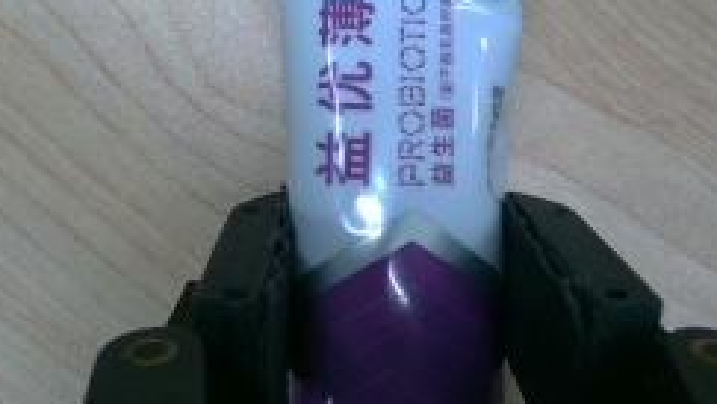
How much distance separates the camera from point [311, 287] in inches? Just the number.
3.2

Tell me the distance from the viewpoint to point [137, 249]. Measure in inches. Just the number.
4.3

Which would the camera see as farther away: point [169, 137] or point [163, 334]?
point [169, 137]

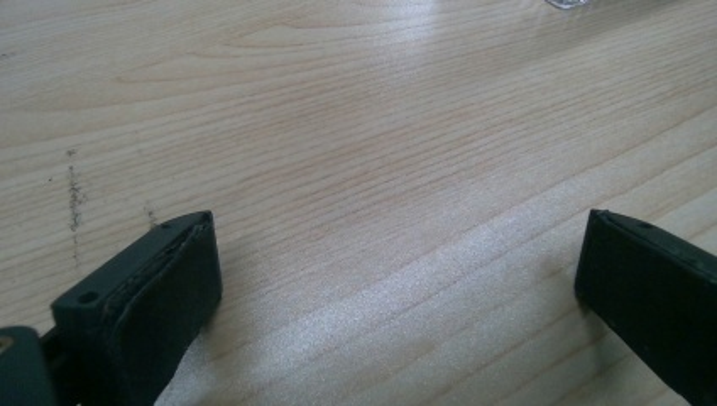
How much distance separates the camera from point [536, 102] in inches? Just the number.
5.1

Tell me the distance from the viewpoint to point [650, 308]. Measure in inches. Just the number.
2.8

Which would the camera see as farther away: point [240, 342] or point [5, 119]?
point [5, 119]

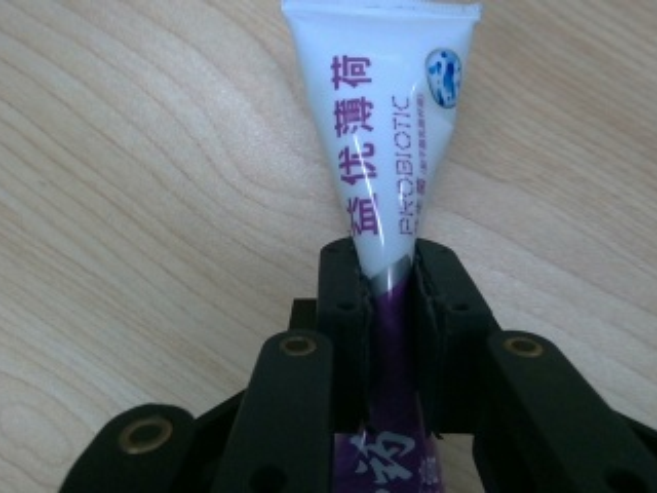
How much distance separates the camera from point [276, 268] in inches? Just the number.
5.0

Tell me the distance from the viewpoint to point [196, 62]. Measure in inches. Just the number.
5.3

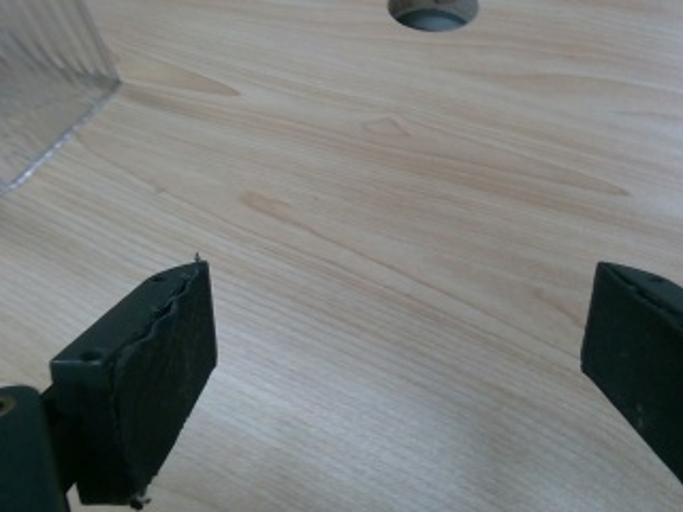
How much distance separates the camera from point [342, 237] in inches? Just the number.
6.9

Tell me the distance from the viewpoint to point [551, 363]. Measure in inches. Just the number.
5.8

